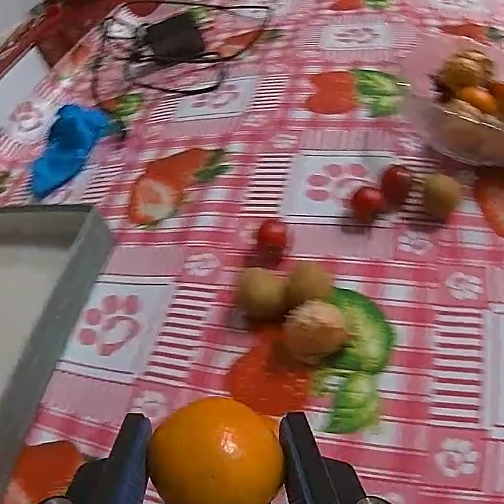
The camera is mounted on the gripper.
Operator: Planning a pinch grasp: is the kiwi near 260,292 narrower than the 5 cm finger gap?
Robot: Yes
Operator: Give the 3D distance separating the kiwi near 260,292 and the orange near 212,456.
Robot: 13.4 cm
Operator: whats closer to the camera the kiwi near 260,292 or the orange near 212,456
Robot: The orange
